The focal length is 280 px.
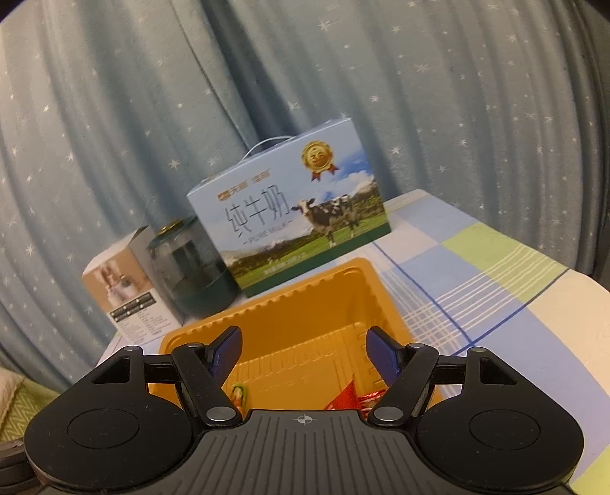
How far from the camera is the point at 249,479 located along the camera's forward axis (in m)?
0.038

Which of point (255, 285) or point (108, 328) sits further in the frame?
point (108, 328)

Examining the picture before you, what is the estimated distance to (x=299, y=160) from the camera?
39.8 cm

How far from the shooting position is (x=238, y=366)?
332 mm

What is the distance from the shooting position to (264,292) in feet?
1.559

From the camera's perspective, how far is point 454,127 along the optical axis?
57.5 cm

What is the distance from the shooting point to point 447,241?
1.239 feet

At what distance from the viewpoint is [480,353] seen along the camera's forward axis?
79 mm

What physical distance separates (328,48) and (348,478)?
2.213ft

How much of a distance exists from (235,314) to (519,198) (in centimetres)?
98.2

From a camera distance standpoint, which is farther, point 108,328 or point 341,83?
point 108,328

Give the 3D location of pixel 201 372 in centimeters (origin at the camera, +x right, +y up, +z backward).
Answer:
(-3.0, -3.2, -7.5)

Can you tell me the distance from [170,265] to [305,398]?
303 mm

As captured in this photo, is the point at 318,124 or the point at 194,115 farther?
the point at 318,124

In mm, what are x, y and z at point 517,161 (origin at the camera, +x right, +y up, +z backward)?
(696, 335, -698)

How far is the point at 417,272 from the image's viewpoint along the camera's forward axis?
13.99 inches

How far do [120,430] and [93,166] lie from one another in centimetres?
73.4

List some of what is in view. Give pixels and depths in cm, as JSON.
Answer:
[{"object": "red snack packet", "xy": [343, 396], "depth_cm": 21.2}]
